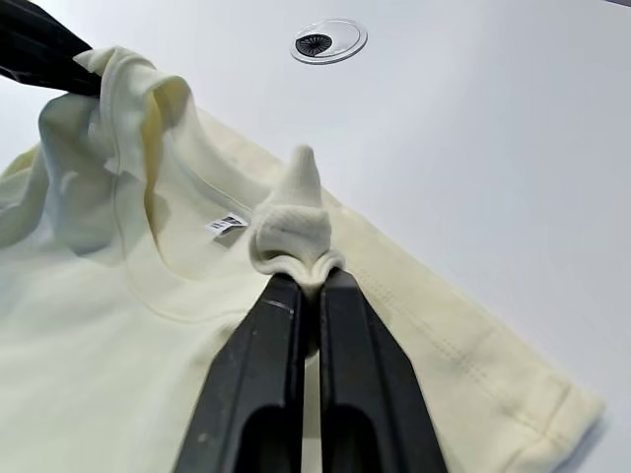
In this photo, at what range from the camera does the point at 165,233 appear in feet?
0.530

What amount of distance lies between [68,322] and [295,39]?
252 mm

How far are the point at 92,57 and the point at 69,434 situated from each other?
0.569 ft

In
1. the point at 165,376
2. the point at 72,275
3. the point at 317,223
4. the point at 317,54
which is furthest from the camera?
the point at 317,54

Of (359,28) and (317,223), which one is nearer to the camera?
(317,223)

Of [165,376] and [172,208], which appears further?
[172,208]

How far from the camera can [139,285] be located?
146mm

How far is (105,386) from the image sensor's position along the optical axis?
0.400 ft

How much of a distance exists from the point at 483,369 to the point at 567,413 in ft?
0.090

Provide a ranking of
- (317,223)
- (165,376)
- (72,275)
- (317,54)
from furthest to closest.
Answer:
(317,54)
(72,275)
(165,376)
(317,223)

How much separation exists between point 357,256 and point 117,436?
0.116 meters

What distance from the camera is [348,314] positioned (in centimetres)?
6.8

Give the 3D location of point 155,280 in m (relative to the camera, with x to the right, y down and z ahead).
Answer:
(-0.078, 0.013, 0.146)

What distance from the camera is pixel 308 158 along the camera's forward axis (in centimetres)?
10.4

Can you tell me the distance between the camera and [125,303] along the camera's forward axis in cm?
14.2

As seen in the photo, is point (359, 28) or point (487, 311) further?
point (359, 28)

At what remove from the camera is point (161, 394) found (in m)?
0.114

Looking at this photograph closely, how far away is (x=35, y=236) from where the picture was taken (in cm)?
17.4

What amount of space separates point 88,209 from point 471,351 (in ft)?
0.670

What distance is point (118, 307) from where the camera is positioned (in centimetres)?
14.1

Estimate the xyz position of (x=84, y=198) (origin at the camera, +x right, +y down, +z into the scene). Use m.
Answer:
(-0.130, -0.031, 0.168)

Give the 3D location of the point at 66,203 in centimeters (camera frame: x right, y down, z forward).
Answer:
(-13.8, -2.7, 16.5)

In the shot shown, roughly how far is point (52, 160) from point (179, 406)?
0.152 meters
